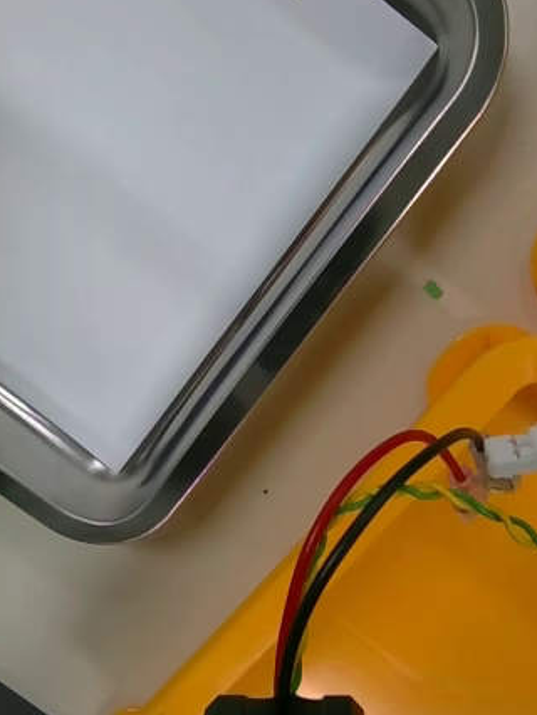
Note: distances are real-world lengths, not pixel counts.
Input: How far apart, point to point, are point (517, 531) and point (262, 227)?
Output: 16.4 centimetres
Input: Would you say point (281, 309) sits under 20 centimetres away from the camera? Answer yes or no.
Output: no
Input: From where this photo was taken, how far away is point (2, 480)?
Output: 26.7 centimetres
